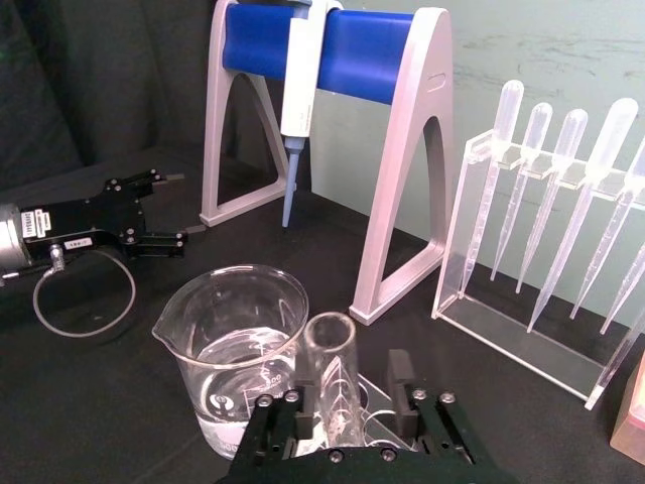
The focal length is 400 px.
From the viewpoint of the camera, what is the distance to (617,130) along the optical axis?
0.247m

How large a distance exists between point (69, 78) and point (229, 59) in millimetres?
383

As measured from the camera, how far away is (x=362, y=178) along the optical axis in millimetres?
957

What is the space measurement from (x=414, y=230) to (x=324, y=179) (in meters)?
0.283

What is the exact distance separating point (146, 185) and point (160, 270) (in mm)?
118

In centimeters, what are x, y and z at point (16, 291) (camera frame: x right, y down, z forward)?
(-34.9, 5.6, 44.9)

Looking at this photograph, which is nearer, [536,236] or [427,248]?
[536,236]

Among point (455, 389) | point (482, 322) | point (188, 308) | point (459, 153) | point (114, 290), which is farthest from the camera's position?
point (459, 153)

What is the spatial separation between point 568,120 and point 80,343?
0.460 metres

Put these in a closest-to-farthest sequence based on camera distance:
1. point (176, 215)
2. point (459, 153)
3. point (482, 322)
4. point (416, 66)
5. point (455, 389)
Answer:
point (416, 66) < point (455, 389) < point (482, 322) < point (176, 215) < point (459, 153)

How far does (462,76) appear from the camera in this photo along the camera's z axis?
2.269 feet

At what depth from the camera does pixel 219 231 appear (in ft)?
1.832

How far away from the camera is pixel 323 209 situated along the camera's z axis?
60.9 centimetres

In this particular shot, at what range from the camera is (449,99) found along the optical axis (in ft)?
1.141

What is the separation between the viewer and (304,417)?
0.434 ft

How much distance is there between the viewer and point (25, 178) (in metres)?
0.676

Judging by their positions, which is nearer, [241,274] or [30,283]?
[241,274]

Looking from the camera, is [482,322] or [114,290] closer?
[482,322]

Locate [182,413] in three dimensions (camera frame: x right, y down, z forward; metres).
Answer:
(-0.115, 0.142, 0.327)

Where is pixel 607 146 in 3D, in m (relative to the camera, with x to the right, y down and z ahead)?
(0.185, -0.062, 0.254)

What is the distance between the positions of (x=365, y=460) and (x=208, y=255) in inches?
17.53

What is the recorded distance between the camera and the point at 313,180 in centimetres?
107.9

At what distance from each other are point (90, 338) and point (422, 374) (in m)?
0.325
